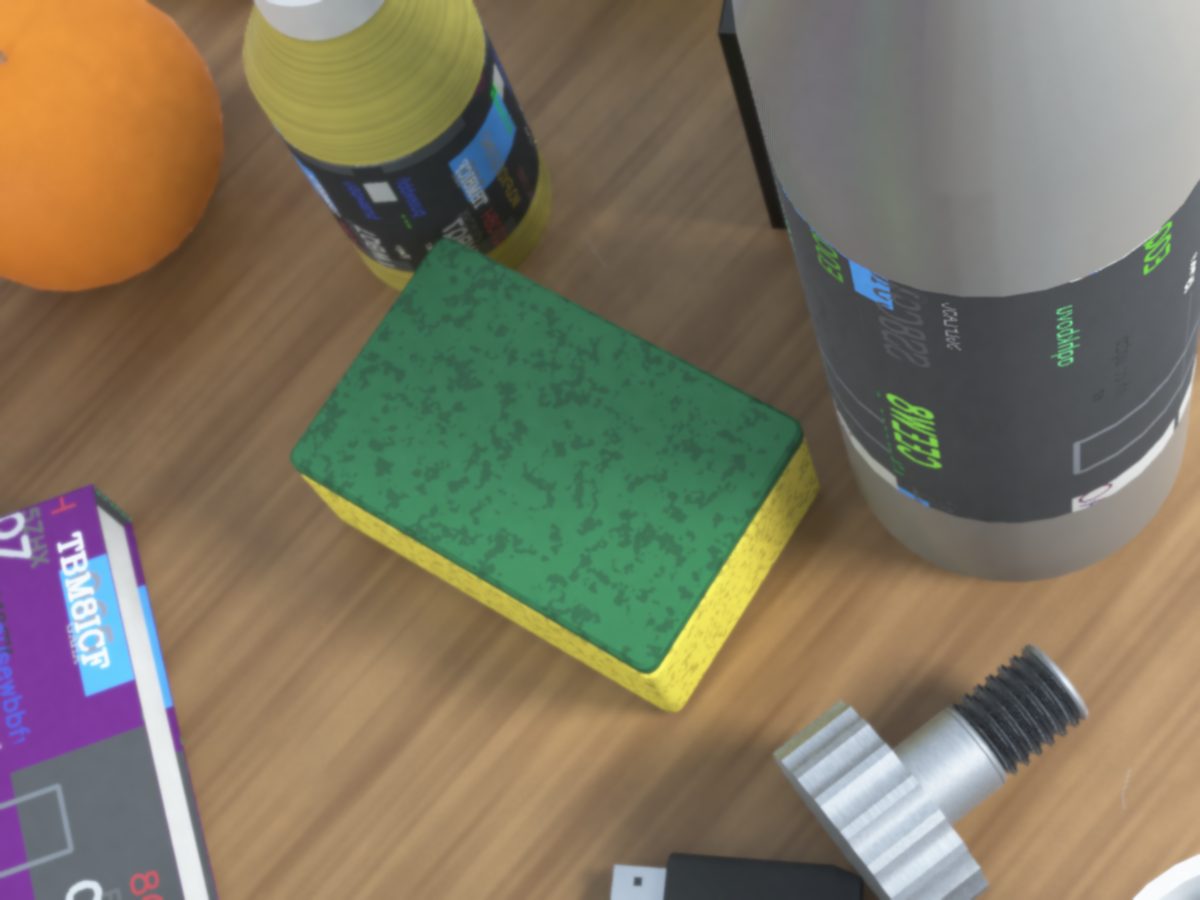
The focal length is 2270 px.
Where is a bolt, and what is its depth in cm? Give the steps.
Location: (927, 777)
Edge pixels: (842, 850), (1065, 676)
Span in the image = sqrt((1065 - 842)^2 + (850 - 676)^2) = 283 px
True span: about 5.7 cm
Distance = focal length * true span / span in the image = 2270 * 5.7 / 283 = 45.7 cm
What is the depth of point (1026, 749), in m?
0.46
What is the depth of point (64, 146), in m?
0.52
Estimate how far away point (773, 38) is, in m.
0.34
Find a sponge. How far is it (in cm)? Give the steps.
Location: (561, 470)
Edge pixels: (363, 347), (760, 582)
Span in the image = sqrt((760 - 363)^2 + (582 - 347)^2) = 461 px
True span: about 10.3 cm
Distance = focal length * true span / span in the image = 2270 * 10.3 / 461 = 50.7 cm
